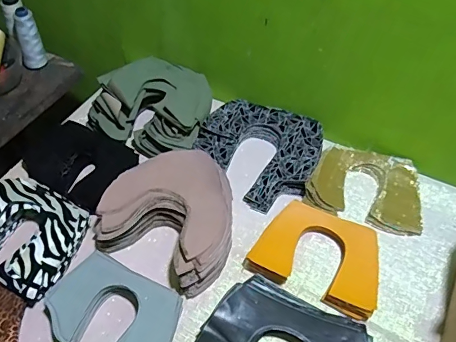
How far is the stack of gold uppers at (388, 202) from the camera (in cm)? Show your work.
Opposite edges: (305, 182), (421, 207)
Actual size ≈ 17.7 cm
Apparent size = √((421 − 305)² + (207 − 182)²) = 119 px
Focal length ≈ 440 px
Distance from the camera = focal length × actual size / apparent size = 440 × 17.7 / 119 = 65.4 cm
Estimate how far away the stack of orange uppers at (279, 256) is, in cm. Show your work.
Opposite edges: (250, 249), (376, 307)
Actual size ≈ 18.6 cm
Apparent size = √((376 − 250)² + (307 − 249)²) = 139 px
Distance from the camera = focal length × actual size / apparent size = 440 × 18.6 / 139 = 58.9 cm
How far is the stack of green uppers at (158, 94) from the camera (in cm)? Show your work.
Opposite edges: (97, 78), (208, 115)
Actual size ≈ 19.7 cm
Apparent size = √((208 − 97)² + (115 − 78)²) = 117 px
Distance from the camera = focal length × actual size / apparent size = 440 × 19.7 / 117 = 74.1 cm
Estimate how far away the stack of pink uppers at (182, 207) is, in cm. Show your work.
Opposite edges: (185, 149), (186, 298)
Actual size ≈ 20.7 cm
Apparent size = √((186 − 185)² + (298 − 149)²) = 149 px
Distance from the camera = focal length × actual size / apparent size = 440 × 20.7 / 149 = 61.1 cm
